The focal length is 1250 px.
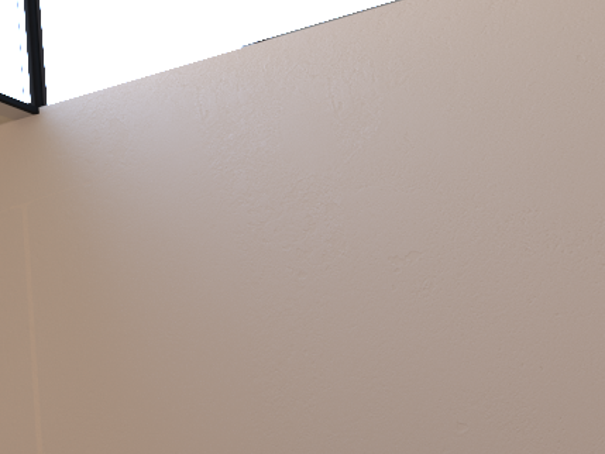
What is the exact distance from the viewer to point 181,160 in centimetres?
270

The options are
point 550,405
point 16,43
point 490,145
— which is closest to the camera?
point 550,405

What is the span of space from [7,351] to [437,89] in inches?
44.4

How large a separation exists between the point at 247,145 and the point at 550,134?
65 centimetres

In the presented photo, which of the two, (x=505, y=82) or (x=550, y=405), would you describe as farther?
(x=505, y=82)

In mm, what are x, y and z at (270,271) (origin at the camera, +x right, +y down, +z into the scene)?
(-66, 90, 2549)

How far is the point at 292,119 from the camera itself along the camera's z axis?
2.60 m

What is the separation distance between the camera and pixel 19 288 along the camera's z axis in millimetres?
2824

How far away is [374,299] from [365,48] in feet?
1.72

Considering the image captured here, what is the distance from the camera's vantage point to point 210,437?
8.33ft

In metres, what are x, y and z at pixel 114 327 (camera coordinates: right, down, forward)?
(-0.40, 0.21, 2.69)

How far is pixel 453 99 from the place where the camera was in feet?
8.03

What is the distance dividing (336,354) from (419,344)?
0.57 ft

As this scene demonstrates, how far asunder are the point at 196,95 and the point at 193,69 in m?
0.06

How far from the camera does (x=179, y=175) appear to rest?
2694 millimetres

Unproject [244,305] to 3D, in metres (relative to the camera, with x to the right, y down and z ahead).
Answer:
(-0.12, 0.16, 2.56)

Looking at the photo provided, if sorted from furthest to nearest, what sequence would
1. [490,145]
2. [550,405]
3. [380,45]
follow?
[380,45] → [490,145] → [550,405]

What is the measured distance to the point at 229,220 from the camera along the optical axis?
2.61 meters

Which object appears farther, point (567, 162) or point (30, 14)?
point (30, 14)

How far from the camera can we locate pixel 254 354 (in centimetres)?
253

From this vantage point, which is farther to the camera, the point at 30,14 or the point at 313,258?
the point at 30,14

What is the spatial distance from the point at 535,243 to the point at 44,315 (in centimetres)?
112

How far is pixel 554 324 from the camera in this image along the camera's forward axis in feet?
7.44
